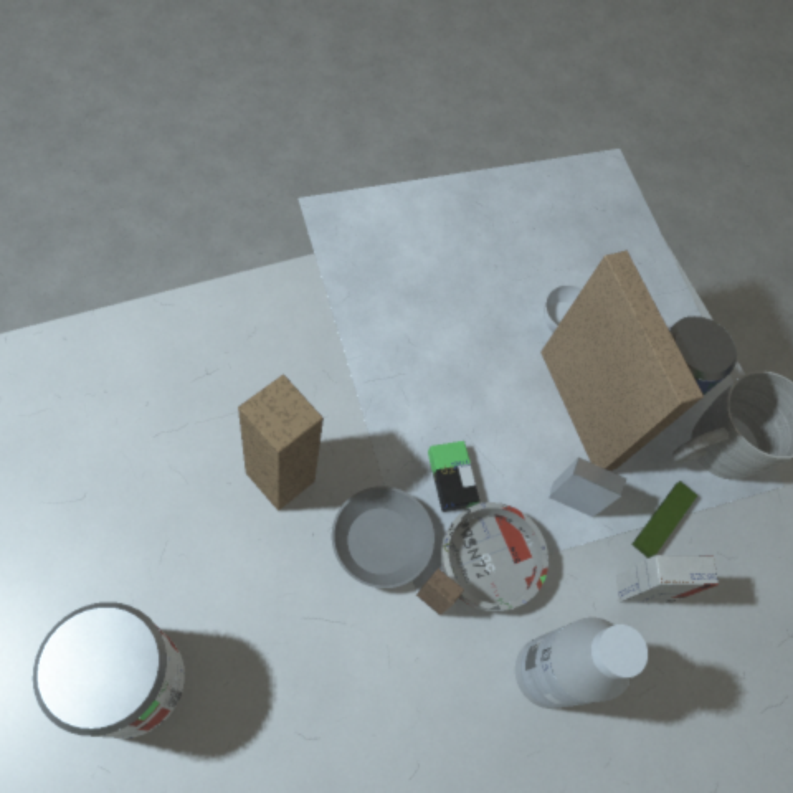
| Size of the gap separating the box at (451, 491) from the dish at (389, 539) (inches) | 0.7 |
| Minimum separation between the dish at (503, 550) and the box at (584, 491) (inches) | 1.3 |
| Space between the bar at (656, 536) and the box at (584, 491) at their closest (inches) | 1.5 |
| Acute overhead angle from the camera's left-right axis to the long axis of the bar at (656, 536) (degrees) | 49 |
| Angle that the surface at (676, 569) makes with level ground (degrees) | 0 |
